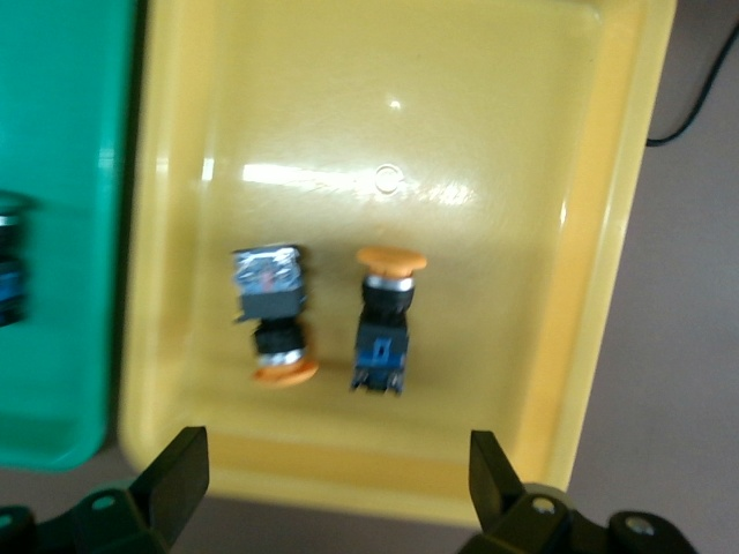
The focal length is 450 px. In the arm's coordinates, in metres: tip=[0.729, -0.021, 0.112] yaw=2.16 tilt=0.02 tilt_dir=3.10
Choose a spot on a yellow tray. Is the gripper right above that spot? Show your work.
Yellow tray: at (506, 106)
Spot straight below the gripper: (349, 369)
Error right in the image ≈ 0.093 m
Error up in the image ≈ 0.150 m
Image right, in the arm's axes = (cos(yaw), sin(yaw)) = (cos(2.16), sin(2.16)) = (-0.556, 0.831)
Image up, in the arm's axes = (-sin(yaw), cos(yaw)) = (-0.831, -0.556)
Move = error right · image right + error up · image up = 0.093 · (-0.556, 0.831) + 0.150 · (-0.831, -0.556) = (-0.176, -0.006) m
Goal = tip + move = (0.729, -0.021) + (-0.176, -0.006) = (0.553, -0.027) m
Length of the move = √((-0.176)² + (-0.006)²) = 0.176 m
Lined up (within 0.02 m)? 0.176 ≥ 0.02, so no
